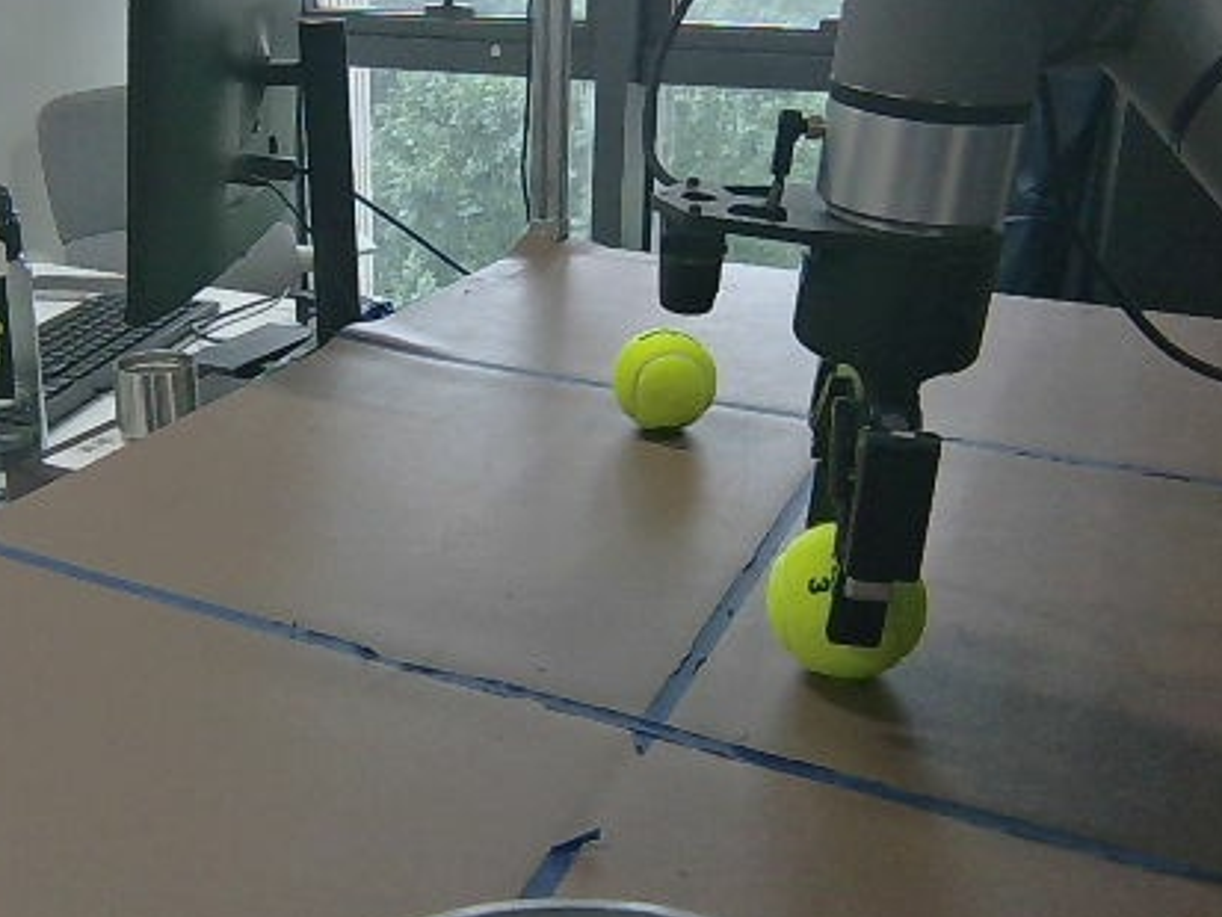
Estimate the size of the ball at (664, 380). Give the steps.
Real size: about 6.5 cm
Opposite edges: (664, 329), (664, 430)
Apparent size = 430 - 329 = 101 px
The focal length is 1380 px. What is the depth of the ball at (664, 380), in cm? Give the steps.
Depth = focal length * real size / apparent size = 1380 * 6.5 / 101 = 88.8 cm
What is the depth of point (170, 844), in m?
0.50
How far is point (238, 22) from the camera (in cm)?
113.0
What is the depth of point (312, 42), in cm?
118.6
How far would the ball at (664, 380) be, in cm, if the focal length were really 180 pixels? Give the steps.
Depth = focal length * real size / apparent size = 180 * 6.5 / 101 = 11.6 cm
